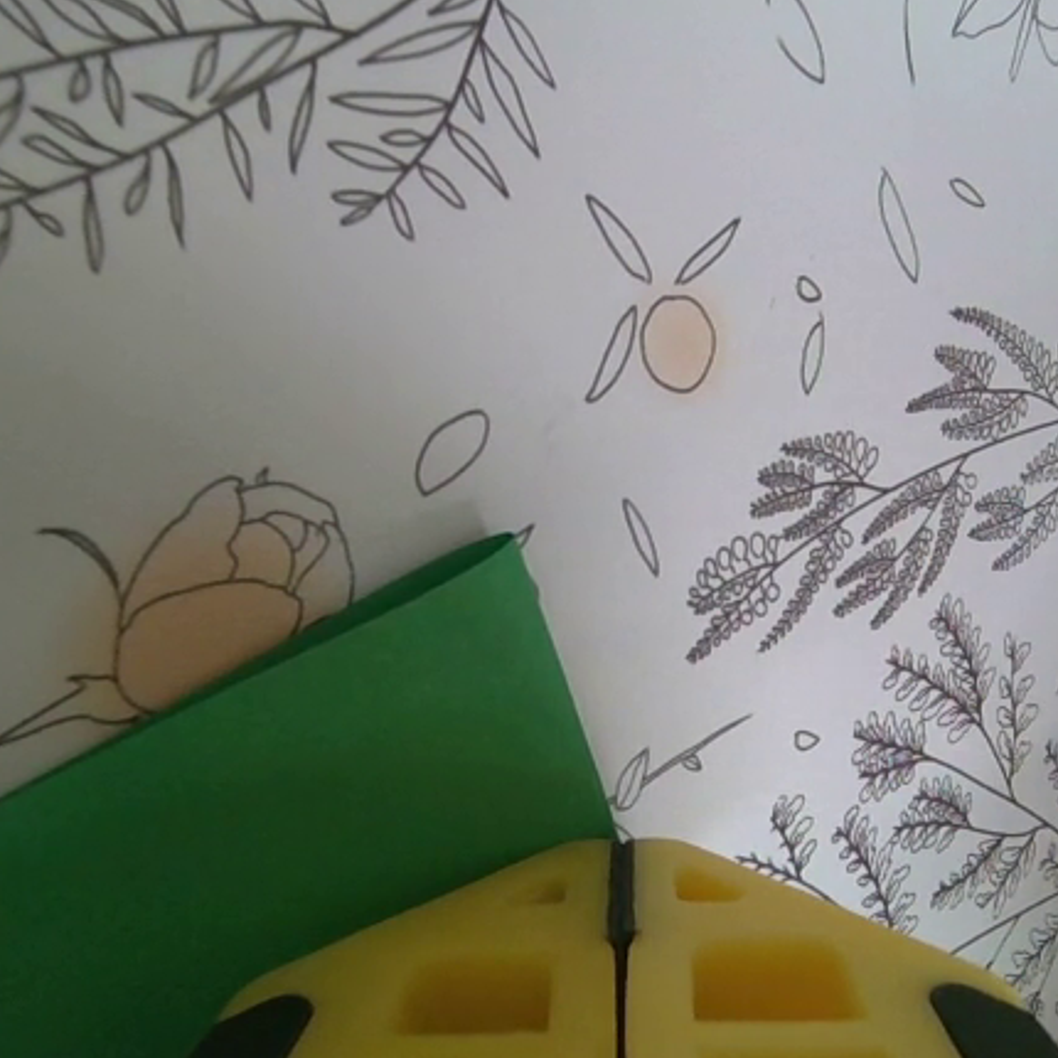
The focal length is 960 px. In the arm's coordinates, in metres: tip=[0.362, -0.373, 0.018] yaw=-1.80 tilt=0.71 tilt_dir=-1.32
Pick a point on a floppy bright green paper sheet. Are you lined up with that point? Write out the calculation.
Floppy bright green paper sheet: at (33, 963)
Where the gripper would land if lowered straight down: (606, 875)
Gap right in the image ≈ -0.049 m
Gap up in the image ≈ 0.010 m, after correcting for the viewing angle (in raw pixels, the point is below the landing spot)
Image right, in the arm's axes = (cos(yaw), sin(yaw)) = (cos(-1.80), sin(-1.80)) = (-0.227, -0.974)
Image up, in the arm's axes = (-sin(yaw), cos(yaw)) = (0.974, -0.227)
Move = gap right * image right + gap up * image up = -0.049 * (-0.227, -0.974) + 0.010 * (0.974, -0.227) = (0.021, 0.045) m
Goal = tip + move = (0.362, -0.373) + (0.021, 0.045) = (0.383, -0.328) m
Distance to move = sqrt(0.021^2 + 0.045^2) = 0.050 m
Lined up (within 0.02 m)? 0.050 >= 0.02, so no
